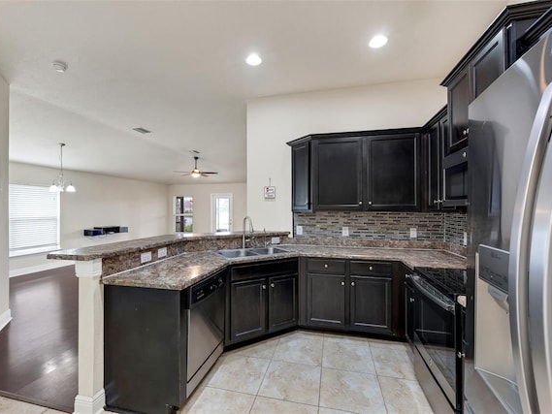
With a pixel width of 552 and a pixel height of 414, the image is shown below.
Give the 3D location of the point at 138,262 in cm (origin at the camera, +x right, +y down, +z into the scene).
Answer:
(-115, 46, 211)

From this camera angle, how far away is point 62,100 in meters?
3.56

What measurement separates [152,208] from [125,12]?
27.9 ft

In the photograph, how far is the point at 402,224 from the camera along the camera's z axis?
128 inches

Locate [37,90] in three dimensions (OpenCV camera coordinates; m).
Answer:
(-3.14, -1.53, 3.31)

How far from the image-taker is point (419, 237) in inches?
126

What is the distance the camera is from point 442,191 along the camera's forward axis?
2.50 m

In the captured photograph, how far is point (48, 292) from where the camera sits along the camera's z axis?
4.38 meters

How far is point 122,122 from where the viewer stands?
14.6 ft

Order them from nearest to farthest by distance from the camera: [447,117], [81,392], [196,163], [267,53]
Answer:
[81,392] < [447,117] < [267,53] < [196,163]

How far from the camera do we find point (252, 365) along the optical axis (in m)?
2.31

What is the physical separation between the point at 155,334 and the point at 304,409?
117 centimetres

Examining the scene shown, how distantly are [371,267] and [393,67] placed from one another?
2286mm

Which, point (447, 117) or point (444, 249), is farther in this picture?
point (444, 249)

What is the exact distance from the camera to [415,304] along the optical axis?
209cm

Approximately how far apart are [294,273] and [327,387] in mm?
1093

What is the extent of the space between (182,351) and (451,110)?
2.63 metres

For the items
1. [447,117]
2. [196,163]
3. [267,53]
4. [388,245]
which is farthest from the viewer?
[196,163]

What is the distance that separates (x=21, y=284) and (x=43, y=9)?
516 cm

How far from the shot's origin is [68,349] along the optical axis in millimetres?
2538

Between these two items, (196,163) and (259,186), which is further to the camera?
(196,163)

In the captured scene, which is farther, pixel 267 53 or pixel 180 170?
pixel 180 170

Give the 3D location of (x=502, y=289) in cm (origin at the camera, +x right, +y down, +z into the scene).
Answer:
(62, 23, 70)
